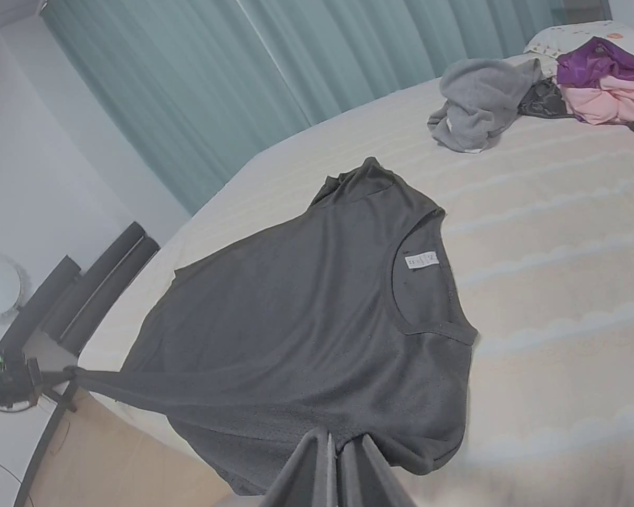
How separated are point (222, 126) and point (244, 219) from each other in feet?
5.184

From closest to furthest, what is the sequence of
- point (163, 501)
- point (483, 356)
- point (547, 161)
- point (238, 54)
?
point (483, 356) < point (547, 161) < point (163, 501) < point (238, 54)

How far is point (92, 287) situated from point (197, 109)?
1576mm

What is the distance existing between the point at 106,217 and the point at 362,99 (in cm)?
222.3

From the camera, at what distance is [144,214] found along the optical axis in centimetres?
228.8

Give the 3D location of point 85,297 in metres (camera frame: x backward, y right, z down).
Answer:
(-1.703, -1.789, 0.278)

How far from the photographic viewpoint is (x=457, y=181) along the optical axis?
357 mm

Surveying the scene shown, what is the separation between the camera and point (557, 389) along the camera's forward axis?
124 millimetres

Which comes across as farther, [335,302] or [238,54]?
[238,54]

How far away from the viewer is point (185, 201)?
258.8 centimetres

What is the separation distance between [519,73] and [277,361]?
63.4 cm

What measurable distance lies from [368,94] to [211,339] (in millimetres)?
1590

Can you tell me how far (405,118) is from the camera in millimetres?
724

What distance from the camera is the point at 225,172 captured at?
2223mm

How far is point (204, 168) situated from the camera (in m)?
2.254

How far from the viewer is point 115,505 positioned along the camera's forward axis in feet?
2.135

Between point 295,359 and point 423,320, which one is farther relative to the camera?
point 295,359

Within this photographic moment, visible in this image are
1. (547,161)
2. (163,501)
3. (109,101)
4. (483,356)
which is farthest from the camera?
(109,101)

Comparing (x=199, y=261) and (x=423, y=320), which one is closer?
(x=423, y=320)

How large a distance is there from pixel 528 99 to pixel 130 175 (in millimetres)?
2805

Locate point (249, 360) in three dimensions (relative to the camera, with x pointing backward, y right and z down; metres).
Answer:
(-0.282, -0.077, 0.117)

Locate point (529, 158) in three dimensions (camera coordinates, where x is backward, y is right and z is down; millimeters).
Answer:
(-316, 297, -143)

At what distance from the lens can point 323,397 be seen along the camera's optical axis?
0.191m
